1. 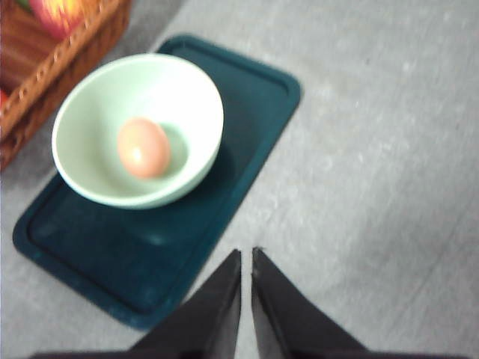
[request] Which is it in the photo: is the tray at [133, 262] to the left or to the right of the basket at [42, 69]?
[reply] right
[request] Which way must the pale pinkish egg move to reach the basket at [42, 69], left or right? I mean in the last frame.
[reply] left
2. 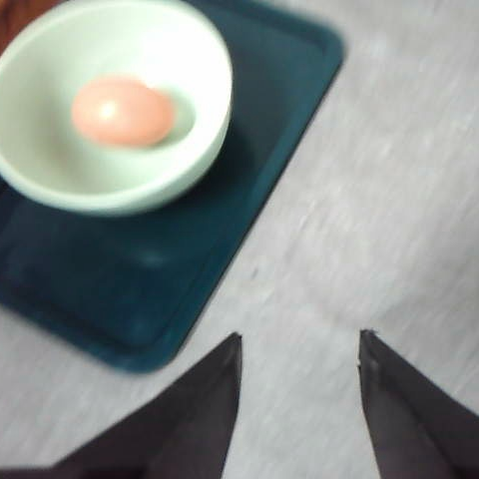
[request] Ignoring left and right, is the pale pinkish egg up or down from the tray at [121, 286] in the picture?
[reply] up
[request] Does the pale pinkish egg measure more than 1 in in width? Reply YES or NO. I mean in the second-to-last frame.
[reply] YES
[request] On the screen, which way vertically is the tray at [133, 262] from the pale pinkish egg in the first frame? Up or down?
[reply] down
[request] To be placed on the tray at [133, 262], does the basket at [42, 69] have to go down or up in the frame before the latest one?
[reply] down
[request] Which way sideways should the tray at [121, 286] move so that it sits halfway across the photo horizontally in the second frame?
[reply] right
